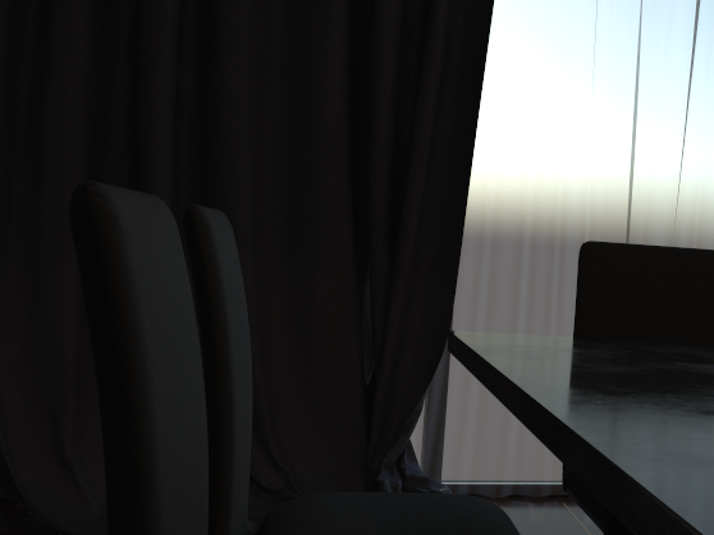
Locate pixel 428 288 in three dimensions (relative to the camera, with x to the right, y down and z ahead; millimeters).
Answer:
(252, 76, 4034)

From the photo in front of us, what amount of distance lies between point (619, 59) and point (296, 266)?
1.47 meters

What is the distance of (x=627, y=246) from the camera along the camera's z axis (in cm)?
261

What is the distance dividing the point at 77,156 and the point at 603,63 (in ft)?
6.21

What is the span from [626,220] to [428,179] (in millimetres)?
813

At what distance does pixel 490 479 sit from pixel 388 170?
1.21m

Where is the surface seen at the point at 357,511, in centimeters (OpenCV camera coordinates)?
(0, 40, 189)

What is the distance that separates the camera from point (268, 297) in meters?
3.94

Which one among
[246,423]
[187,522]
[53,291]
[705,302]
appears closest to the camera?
[187,522]

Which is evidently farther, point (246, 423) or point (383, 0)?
point (383, 0)

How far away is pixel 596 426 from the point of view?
112 cm

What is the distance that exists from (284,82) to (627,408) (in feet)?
9.30

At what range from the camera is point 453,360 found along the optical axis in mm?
4182

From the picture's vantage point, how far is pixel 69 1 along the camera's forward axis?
371 cm

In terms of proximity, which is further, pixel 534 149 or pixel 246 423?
pixel 534 149

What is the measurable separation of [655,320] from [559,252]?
168cm

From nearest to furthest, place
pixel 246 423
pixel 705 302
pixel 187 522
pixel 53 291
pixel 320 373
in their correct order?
pixel 187 522, pixel 246 423, pixel 705 302, pixel 53 291, pixel 320 373

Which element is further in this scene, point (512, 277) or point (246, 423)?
point (512, 277)

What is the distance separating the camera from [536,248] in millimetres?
4219

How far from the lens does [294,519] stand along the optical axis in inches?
73.8

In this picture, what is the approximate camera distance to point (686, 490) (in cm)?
83

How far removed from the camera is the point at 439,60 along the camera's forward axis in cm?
391

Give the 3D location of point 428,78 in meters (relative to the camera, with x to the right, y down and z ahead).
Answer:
(0.24, -0.65, 3.90)
